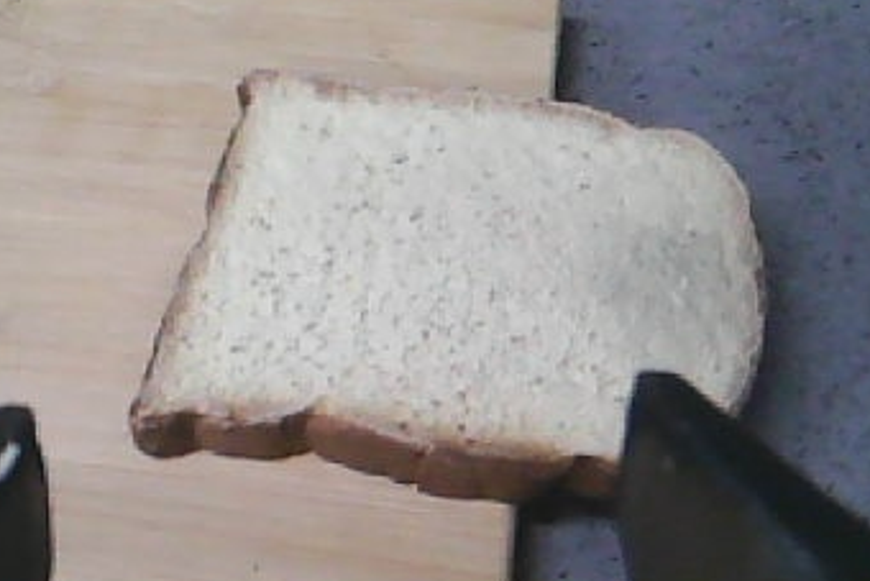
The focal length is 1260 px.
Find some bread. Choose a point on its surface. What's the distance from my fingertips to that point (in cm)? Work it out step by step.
Where the fingertips would meet: at (352, 485), depth ≈ 11.7 cm
Bread: at (433, 282), depth ≈ 29.9 cm
Forward = object depth − fingertip depth = 29.9 − 11.7 = 18.2 cm
Right of the fingertips ≈ 2.4 cm
Down from the fingertips ≈ 0.2 cm
Distance = √(forward² + right² + down²) = √(18.2² + 2.4² + 0.2²) = 18.4 cm
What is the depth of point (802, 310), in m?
0.32
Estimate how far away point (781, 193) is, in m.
0.35
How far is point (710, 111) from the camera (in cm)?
37.1
